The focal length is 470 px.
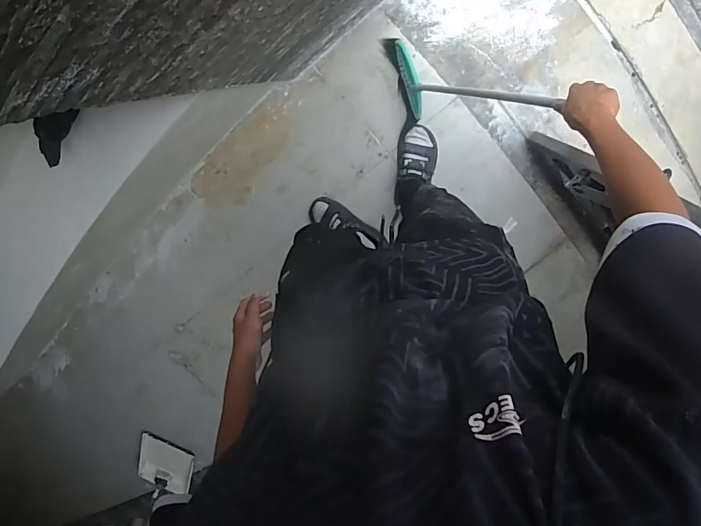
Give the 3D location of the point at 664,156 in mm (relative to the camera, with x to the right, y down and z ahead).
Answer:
(1113, -331, 1337)

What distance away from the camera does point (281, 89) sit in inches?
50.37

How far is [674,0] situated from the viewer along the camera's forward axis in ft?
3.871

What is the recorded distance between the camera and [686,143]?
1.330 meters

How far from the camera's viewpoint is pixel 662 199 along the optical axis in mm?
368

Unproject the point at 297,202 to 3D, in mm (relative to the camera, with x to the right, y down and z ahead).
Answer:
(-159, -180, 1377)

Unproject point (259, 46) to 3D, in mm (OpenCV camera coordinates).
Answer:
(-167, -381, 751)

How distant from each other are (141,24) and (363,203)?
3.490 ft

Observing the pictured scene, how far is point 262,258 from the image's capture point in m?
1.456

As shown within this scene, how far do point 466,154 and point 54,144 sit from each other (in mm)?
1099

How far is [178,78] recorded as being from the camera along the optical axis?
23.17 inches

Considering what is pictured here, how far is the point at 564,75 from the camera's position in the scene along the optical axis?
1262mm

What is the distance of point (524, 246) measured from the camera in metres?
1.405

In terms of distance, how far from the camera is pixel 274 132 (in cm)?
130.4
